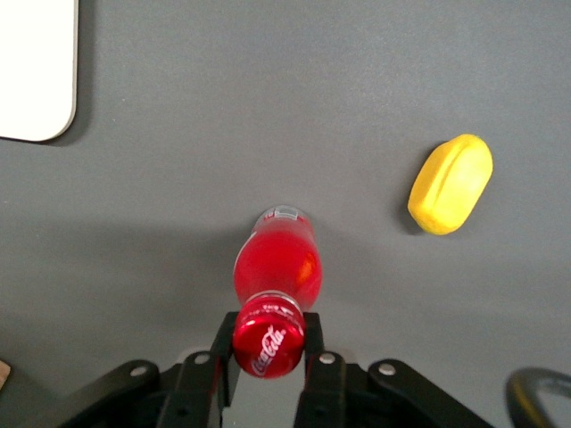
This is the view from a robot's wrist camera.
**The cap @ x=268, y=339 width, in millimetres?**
26

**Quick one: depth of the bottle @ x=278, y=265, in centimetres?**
17.6

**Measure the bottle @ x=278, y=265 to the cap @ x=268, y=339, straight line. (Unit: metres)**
0.054

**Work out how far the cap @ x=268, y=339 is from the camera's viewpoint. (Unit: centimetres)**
12.6

